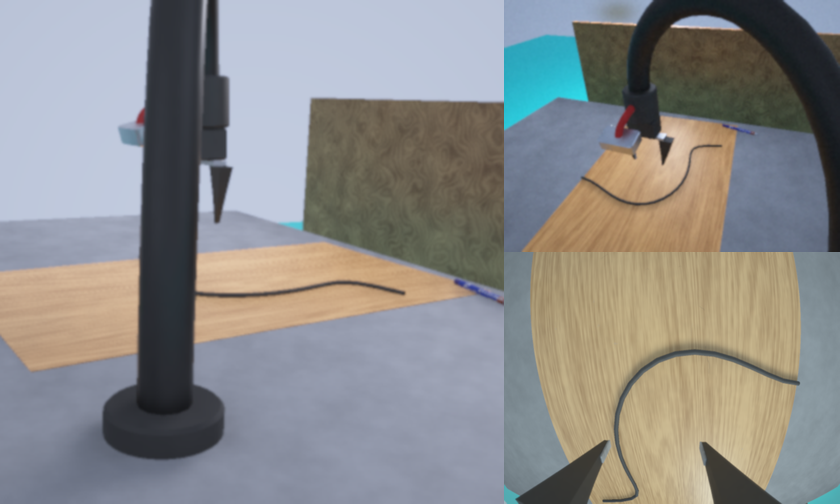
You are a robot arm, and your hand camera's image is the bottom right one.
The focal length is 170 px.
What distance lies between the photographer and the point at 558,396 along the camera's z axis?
204 mm

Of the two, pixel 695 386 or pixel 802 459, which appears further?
pixel 802 459

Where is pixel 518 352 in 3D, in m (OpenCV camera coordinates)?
(-0.236, -0.040, 0.186)

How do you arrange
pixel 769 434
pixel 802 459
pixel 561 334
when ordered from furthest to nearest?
pixel 802 459, pixel 769 434, pixel 561 334

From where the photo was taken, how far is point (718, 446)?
0.732ft

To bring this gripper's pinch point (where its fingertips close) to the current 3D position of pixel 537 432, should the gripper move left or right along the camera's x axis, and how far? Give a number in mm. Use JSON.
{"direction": "left", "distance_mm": 225}

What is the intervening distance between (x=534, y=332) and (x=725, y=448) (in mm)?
320

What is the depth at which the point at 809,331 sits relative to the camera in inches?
6.96

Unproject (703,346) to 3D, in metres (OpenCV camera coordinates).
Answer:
(0.035, -0.035, 0.185)

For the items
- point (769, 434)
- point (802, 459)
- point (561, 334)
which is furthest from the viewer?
point (802, 459)

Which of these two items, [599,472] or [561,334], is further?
[599,472]

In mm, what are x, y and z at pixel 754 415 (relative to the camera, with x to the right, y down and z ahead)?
(112, 52, 210)

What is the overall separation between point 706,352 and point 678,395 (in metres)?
0.059

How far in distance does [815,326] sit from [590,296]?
11.82 inches

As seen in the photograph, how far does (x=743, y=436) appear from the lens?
219 mm

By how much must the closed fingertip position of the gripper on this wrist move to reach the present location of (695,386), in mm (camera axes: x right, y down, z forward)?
(40, -37, 85)

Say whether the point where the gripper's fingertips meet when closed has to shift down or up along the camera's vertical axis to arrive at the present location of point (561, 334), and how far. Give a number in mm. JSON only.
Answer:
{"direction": "up", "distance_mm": 102}

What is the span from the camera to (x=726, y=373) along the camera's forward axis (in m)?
0.193

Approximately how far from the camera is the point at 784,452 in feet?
0.764

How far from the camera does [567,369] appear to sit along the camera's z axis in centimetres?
19.3

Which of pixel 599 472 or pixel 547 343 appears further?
pixel 599 472

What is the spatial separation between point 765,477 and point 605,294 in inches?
15.10

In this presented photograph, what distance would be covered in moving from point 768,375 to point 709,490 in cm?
22.1

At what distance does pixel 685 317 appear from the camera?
0.176 metres

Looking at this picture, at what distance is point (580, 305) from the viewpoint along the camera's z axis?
0.171 meters

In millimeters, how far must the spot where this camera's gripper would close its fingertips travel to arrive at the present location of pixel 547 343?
193

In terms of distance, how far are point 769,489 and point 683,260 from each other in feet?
1.390
